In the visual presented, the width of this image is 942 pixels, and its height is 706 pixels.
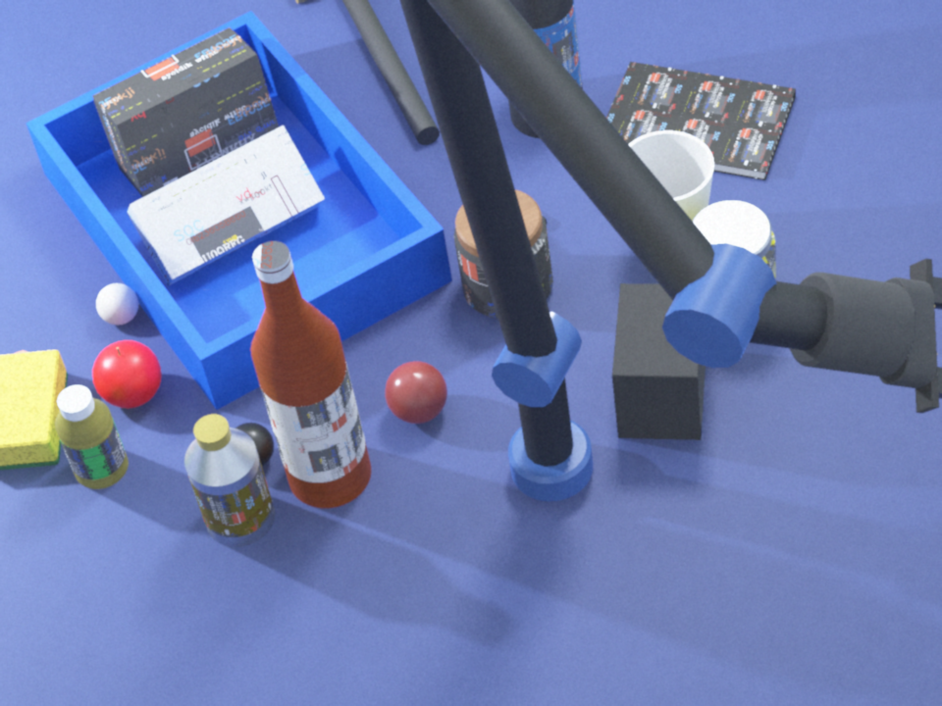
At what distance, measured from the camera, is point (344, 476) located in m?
2.023

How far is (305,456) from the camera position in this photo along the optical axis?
1991mm

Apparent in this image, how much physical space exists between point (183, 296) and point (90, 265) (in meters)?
0.112

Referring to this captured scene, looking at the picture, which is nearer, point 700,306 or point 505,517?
point 700,306

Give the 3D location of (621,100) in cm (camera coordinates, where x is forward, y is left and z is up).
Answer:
(231.4, -15.2, 25.5)

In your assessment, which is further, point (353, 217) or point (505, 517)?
point (353, 217)

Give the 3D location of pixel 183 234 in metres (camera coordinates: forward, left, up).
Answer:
(2.208, 0.276, 0.114)

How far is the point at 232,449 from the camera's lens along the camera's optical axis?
1.960 m

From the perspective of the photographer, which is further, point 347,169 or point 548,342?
point 347,169

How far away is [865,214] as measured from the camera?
7.215 feet

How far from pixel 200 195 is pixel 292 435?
349 mm

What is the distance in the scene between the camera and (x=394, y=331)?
217.1 cm

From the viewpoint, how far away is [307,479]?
2.020 metres

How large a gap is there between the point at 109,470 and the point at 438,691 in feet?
1.254

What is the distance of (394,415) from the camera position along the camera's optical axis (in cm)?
208.4

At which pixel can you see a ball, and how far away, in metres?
(416, 392), 2.058 metres

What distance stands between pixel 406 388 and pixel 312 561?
0.580 feet

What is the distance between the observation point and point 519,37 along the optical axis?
1545 mm
